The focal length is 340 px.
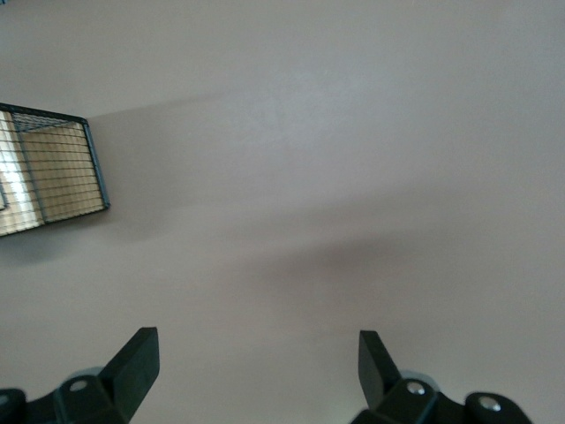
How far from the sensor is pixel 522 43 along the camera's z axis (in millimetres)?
506

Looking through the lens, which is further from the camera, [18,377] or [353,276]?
[18,377]

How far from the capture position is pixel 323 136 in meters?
0.551

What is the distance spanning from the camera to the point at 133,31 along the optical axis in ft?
1.791

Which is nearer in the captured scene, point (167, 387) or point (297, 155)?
point (297, 155)

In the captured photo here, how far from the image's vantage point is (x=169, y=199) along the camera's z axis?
58.9 cm

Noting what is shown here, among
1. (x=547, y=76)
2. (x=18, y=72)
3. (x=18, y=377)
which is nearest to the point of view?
(x=547, y=76)

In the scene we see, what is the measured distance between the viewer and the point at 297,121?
551 mm

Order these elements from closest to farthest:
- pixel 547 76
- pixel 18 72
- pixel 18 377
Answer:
pixel 547 76, pixel 18 72, pixel 18 377

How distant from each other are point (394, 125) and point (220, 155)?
0.937ft

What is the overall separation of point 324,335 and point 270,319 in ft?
0.328

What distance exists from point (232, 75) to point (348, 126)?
20.3cm

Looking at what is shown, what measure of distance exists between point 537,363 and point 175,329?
641 mm

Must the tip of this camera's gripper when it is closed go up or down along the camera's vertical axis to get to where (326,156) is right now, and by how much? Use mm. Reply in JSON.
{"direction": "up", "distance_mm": 152}

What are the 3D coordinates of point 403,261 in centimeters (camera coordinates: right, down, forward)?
(19.9, 8.2, 57.5)

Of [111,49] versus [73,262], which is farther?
[73,262]

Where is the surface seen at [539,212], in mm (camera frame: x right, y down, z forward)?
(410, -2, 544)

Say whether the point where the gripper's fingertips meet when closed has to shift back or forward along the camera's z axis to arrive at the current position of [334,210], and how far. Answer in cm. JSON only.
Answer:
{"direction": "forward", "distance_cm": 40.6}

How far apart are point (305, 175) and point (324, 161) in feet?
0.128

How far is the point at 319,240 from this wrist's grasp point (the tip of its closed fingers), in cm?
42.2

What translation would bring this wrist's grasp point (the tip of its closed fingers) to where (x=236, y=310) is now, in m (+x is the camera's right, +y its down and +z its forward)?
(-0.076, 0.114, 0.448)

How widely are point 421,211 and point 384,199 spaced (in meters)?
0.064

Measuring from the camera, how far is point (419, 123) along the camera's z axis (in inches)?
21.11

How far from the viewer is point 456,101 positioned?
0.526 meters

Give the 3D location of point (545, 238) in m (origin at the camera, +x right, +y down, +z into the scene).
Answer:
(0.423, 0.040, 0.550)

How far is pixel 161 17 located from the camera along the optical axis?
539 mm

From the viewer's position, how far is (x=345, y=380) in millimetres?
619
